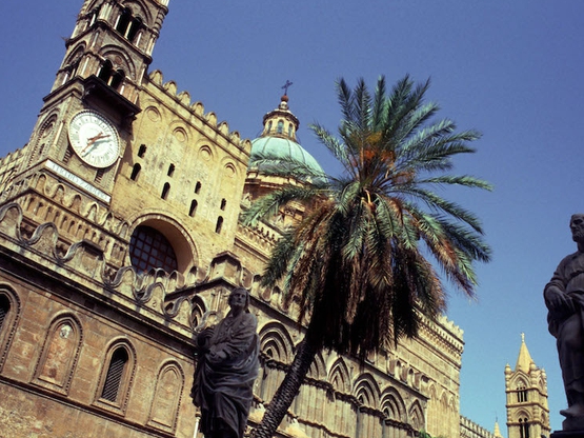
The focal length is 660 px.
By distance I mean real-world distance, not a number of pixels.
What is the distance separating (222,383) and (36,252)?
9.47 metres

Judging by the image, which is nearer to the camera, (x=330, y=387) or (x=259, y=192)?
(x=330, y=387)

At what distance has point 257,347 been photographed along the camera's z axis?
9.26 m

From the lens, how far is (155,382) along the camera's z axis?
59.6 feet

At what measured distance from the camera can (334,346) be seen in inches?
635

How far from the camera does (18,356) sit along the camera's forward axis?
15.4 m

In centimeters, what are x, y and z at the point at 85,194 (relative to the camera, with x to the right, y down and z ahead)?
(-818, -98, 2588)

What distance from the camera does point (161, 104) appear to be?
102 feet

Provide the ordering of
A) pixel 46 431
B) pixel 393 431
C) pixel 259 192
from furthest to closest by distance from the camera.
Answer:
pixel 259 192, pixel 393 431, pixel 46 431

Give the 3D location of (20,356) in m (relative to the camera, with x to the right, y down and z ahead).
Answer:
(-6.41, 3.24, 15.48)

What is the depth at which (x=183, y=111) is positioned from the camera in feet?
106

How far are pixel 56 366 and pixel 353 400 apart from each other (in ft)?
42.6

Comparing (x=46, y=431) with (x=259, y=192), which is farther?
(x=259, y=192)

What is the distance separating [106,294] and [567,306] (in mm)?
13285

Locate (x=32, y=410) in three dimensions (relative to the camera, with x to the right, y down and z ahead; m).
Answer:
(-6.03, 4.43, 15.25)

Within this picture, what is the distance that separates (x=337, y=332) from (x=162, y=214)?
15.3 metres

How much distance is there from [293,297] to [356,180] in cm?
372

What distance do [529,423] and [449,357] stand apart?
1420 inches

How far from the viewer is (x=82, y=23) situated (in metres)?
30.9

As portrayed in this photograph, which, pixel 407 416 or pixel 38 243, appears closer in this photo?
pixel 38 243

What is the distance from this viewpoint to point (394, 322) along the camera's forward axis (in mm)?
16431

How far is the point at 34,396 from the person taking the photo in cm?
1538

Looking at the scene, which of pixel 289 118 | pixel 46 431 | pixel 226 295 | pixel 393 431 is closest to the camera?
pixel 46 431
